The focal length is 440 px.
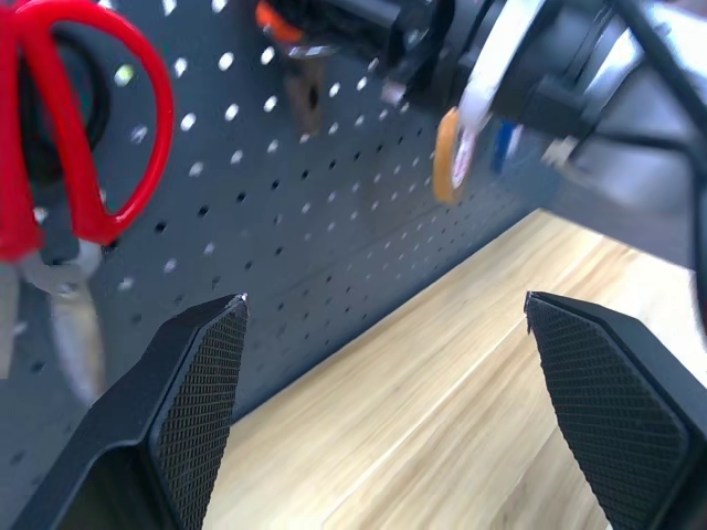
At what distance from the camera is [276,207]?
0.257 meters

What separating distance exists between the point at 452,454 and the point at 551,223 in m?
0.402

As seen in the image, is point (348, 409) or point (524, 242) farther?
point (524, 242)

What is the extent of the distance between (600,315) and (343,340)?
33.3cm

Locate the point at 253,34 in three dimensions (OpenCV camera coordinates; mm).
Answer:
(-44, -104, 193)

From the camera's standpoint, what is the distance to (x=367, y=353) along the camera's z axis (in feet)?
1.290

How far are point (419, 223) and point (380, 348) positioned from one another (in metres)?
0.120

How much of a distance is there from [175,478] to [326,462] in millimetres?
270

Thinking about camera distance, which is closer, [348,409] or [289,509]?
[289,509]

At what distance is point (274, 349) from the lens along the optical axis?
0.333 metres

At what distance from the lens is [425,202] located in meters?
0.394

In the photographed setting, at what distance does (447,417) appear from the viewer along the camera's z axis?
345mm

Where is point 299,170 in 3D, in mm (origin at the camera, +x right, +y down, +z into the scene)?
(-31, -57, 257)

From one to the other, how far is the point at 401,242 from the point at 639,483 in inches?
13.26

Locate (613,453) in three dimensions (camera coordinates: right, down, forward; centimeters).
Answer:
(4.3, 3.1, 7.2)

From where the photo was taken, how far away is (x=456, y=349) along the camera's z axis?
40.3 centimetres

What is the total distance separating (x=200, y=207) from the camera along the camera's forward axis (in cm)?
21.8

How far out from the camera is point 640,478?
66 millimetres

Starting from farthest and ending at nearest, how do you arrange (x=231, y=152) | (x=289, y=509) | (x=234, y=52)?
(x=289, y=509) > (x=231, y=152) > (x=234, y=52)

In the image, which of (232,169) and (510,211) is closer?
(232,169)

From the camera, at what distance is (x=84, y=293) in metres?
0.196

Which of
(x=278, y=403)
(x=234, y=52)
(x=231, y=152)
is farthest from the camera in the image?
(x=278, y=403)

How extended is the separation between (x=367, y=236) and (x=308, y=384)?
132 millimetres
